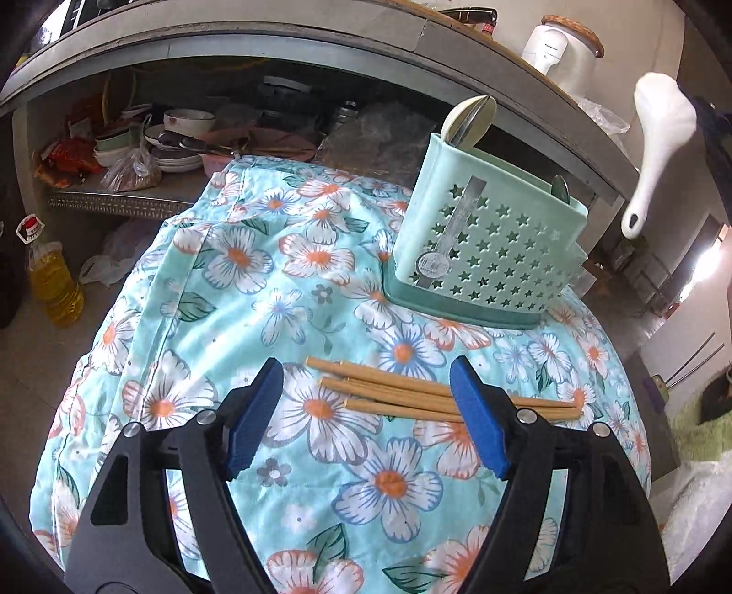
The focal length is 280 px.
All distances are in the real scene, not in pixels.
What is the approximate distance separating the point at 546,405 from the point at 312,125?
829mm

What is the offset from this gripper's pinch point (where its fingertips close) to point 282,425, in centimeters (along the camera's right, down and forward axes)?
(-4.9, 4.2, 1.2)

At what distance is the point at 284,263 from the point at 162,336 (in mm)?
118

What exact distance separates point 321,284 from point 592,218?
4.921 ft

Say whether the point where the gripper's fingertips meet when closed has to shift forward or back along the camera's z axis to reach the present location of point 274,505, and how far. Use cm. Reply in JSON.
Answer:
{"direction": "back", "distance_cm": 2.3}

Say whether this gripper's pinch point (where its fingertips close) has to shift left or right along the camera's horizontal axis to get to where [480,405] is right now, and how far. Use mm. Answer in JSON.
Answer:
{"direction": "right", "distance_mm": 38}

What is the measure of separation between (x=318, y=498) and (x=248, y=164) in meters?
0.418

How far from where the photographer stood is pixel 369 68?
0.299m

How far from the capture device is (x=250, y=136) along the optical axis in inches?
22.69

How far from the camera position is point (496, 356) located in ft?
0.736

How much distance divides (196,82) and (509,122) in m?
0.854

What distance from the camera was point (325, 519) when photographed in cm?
11.0

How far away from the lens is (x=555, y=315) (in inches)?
11.46

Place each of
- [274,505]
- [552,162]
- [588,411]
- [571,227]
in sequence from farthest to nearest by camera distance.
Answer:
[552,162] → [588,411] → [571,227] → [274,505]

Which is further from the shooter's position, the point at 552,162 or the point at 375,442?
the point at 552,162

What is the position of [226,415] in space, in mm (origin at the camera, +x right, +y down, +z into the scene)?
(-42, 38, 71)

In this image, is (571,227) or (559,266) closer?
(571,227)

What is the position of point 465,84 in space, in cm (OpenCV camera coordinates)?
(13.5, -28.6, 29.3)

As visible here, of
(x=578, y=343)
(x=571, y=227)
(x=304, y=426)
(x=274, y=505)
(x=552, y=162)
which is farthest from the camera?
(x=552, y=162)

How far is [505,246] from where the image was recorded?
7.77 inches

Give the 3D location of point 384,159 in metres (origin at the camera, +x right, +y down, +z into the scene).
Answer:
(0.035, -0.266, 0.524)

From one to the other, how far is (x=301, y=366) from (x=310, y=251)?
0.368 ft

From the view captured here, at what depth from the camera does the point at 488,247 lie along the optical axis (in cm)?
19.9

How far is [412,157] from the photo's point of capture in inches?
20.76

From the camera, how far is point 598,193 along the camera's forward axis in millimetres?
433

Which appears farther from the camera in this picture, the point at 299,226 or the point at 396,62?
the point at 396,62

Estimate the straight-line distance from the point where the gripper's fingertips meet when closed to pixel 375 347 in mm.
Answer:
70
